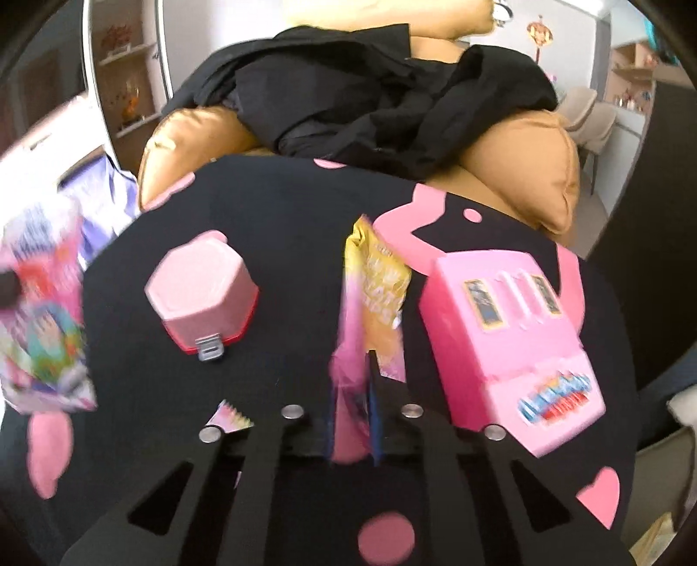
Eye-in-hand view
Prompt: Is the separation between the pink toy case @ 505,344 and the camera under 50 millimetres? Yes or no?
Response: no

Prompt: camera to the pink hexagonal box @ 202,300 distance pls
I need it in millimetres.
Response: 126 millimetres

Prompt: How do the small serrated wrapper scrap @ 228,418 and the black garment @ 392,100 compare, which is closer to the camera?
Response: the small serrated wrapper scrap

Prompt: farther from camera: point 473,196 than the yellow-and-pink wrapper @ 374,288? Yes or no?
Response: yes

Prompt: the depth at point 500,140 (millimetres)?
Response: 258 millimetres

